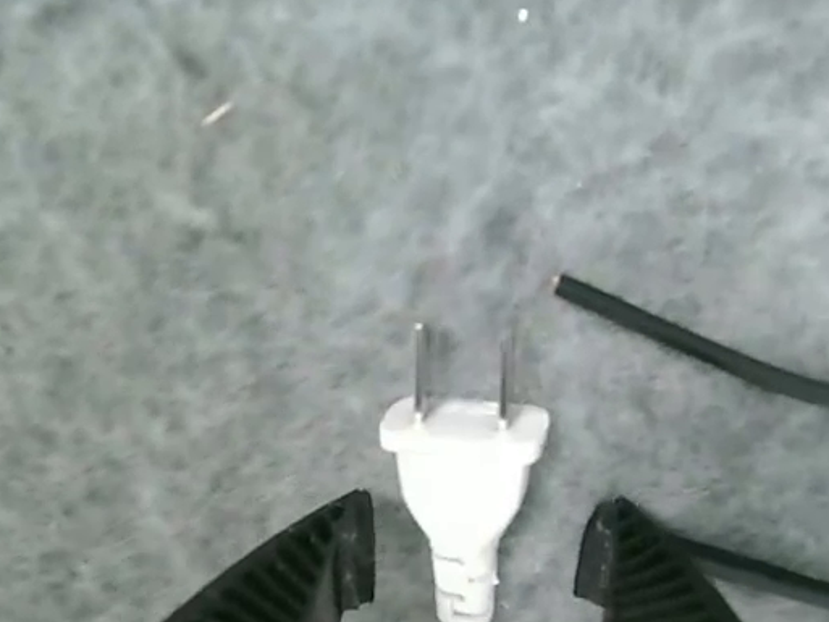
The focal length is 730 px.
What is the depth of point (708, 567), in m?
0.121
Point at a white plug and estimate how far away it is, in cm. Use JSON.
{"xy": [464, 451], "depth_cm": 11.4}
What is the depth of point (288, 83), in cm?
10.2
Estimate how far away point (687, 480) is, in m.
0.120
